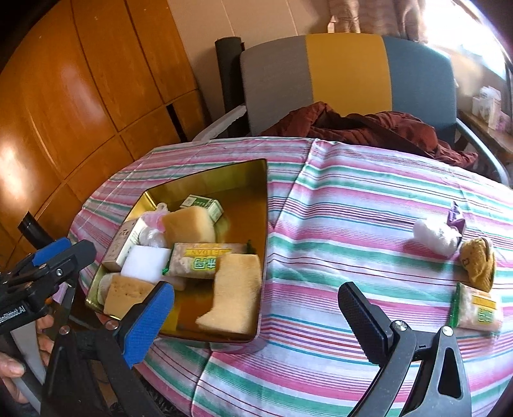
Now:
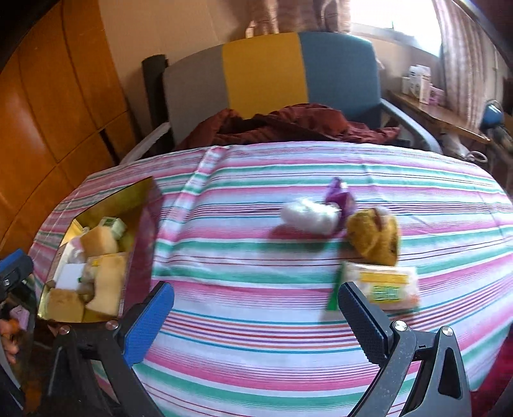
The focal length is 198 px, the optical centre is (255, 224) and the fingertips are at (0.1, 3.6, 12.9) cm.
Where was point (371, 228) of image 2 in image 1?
[482, 257]
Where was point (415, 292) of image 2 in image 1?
[499, 317]
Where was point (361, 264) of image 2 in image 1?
[472, 288]
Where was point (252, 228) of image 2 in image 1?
[385, 238]
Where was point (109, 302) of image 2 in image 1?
[237, 317]
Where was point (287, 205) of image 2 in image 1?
[419, 222]
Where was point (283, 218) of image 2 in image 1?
[416, 234]
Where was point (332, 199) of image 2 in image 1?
[454, 223]
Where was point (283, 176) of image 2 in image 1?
[399, 187]
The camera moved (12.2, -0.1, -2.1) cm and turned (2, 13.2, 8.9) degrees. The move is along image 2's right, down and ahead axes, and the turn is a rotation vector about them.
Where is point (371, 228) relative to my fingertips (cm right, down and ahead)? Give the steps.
In image 1: (482, 257)
Lens distortion: too large to triangulate
Depth ≈ 19.2 cm
Right of the camera ≈ 12.8 cm
Down from the camera ≈ 0.5 cm
Offset = (right, down, depth) − fingertips = (12.8, 0.5, 19.2) − (0.1, 3.6, 12.9) = (12.7, -3.1, 6.3) cm
Is that point where the fingertips would close? no
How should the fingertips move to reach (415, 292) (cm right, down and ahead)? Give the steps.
In image 1: (499, 317)
Lens distortion: too large to triangulate
Depth ≈ 14.8 cm
Right of the camera ≈ 16.9 cm
Down from the camera ≈ 7.1 cm
Offset = (right, down, depth) − fingertips = (16.9, 7.1, 14.8) − (0.1, 3.6, 12.9) = (16.8, 3.5, 1.9) cm
Is that point where the fingertips would close? no
